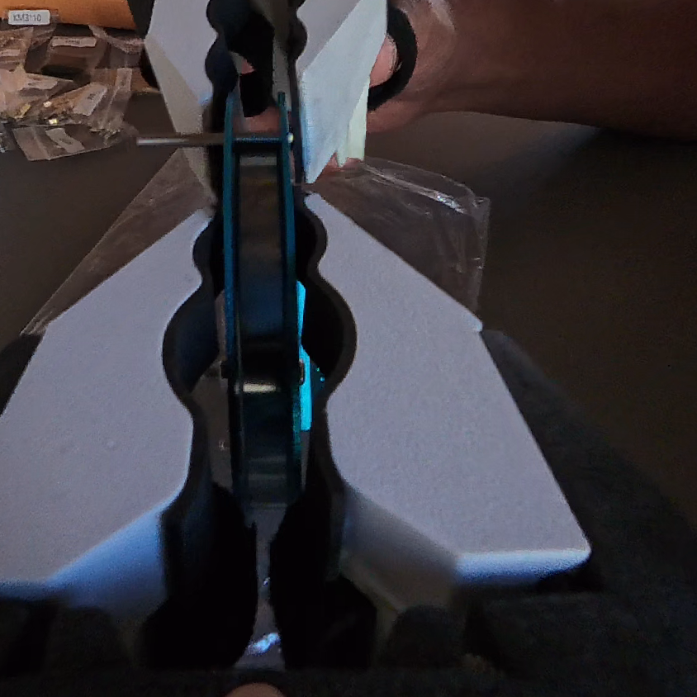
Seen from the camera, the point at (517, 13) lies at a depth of 0.32 m.
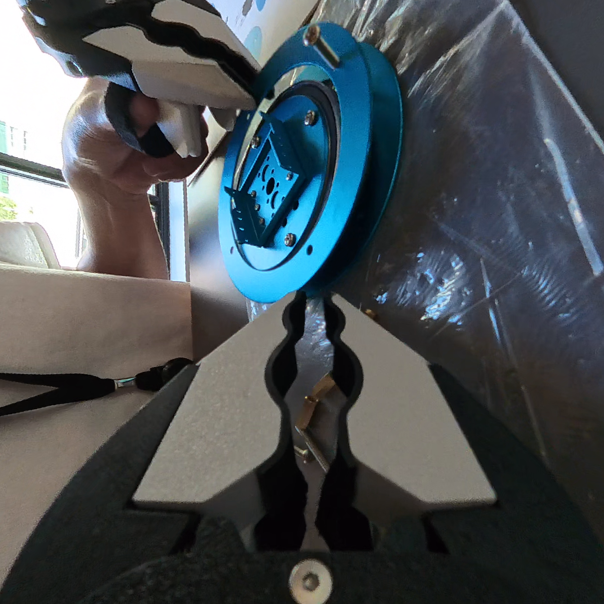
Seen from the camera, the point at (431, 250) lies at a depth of 0.12 m.
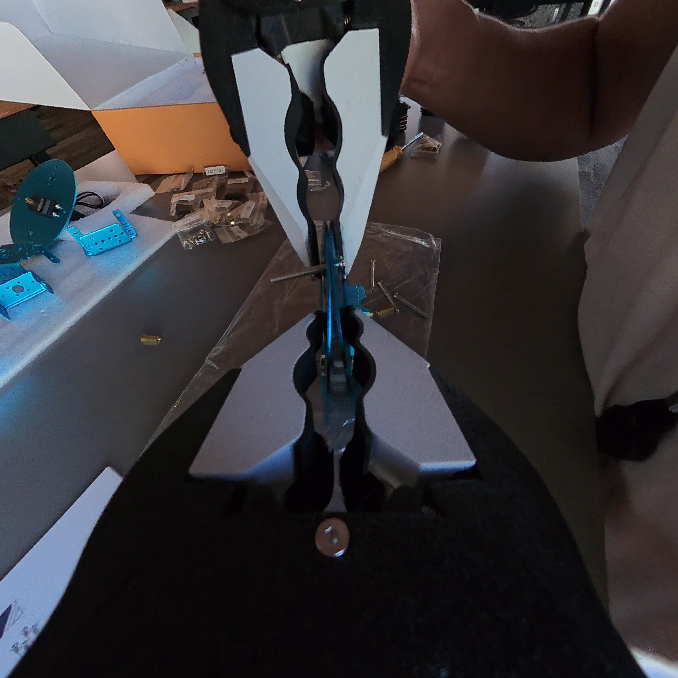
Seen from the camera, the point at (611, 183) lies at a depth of 0.25 m.
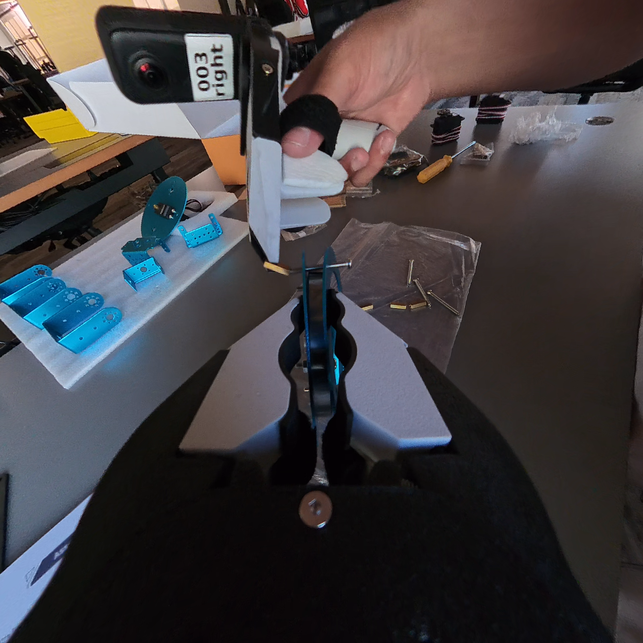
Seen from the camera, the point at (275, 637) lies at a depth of 0.04 m.
